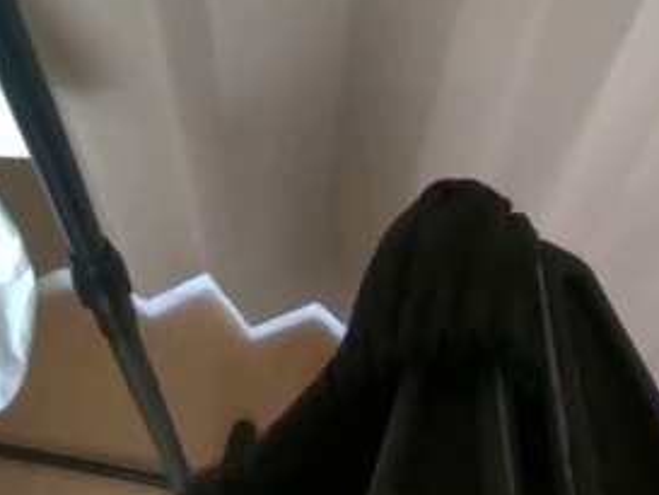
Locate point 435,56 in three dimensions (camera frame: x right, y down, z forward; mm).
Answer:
(116, -201, 836)

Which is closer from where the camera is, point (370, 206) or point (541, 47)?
point (541, 47)

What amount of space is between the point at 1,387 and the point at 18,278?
0.14 metres

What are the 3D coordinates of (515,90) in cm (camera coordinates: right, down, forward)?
(20.9, -17.5, 86.2)

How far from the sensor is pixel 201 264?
1.38 m

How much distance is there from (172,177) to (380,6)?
46.5 centimetres

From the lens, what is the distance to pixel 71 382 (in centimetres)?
136.5

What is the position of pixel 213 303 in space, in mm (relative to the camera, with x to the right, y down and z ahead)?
(-200, 102, 1457)

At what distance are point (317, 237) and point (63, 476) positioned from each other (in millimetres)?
547

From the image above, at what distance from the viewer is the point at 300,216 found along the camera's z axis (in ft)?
3.85

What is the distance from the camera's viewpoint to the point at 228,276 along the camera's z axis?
4.407 feet

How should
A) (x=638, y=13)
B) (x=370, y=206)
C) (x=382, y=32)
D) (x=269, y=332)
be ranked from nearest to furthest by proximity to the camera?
(x=638, y=13) < (x=382, y=32) < (x=370, y=206) < (x=269, y=332)

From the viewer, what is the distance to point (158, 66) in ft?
3.26

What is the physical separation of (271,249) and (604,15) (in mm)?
652

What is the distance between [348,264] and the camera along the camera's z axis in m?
1.26

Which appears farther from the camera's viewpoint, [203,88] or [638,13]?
[203,88]

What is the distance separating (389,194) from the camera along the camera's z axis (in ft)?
3.47

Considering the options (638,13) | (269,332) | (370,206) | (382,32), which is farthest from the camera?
(269,332)

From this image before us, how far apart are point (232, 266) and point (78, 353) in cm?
31.8

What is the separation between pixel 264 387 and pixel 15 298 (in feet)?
1.72

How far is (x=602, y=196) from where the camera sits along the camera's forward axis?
0.96 meters

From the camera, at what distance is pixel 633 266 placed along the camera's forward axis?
1.07 meters

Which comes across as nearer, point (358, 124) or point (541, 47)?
point (541, 47)
